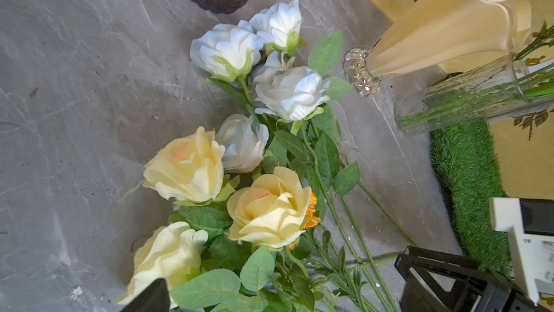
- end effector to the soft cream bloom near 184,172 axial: 10.7 centimetres.
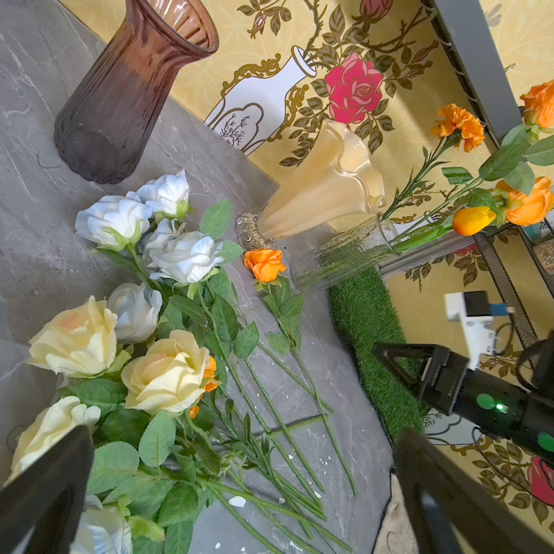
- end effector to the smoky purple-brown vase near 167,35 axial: 26.1 centimetres.
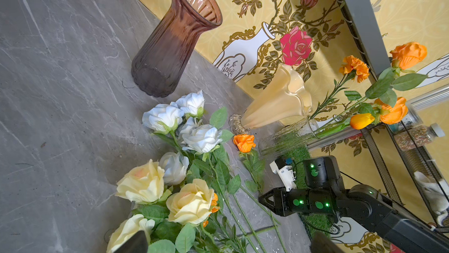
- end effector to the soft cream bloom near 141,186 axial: 12.8 centimetres.
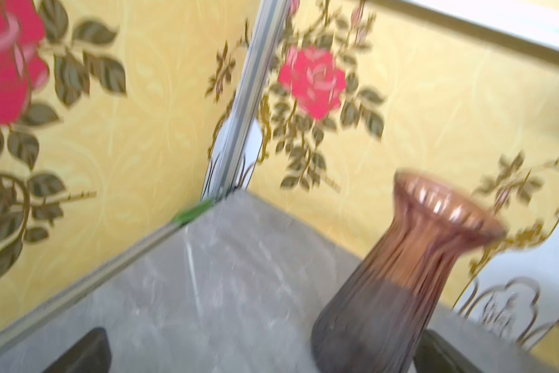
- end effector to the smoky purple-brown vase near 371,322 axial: 14.4 centimetres.
